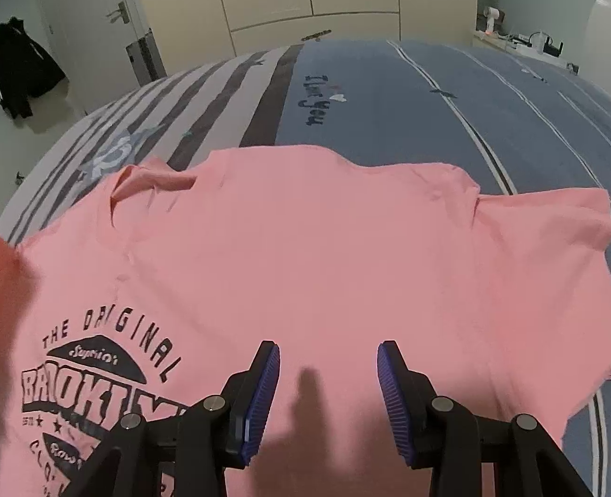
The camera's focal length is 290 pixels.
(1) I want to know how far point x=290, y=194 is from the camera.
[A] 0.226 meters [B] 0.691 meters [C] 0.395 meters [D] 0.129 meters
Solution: A
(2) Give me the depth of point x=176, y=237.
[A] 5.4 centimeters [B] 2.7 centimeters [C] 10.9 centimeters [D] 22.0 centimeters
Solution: D
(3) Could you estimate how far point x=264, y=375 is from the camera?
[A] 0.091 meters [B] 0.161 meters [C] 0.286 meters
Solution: A
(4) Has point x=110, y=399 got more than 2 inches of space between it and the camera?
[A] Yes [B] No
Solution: A
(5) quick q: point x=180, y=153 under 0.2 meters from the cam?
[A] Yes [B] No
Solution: B
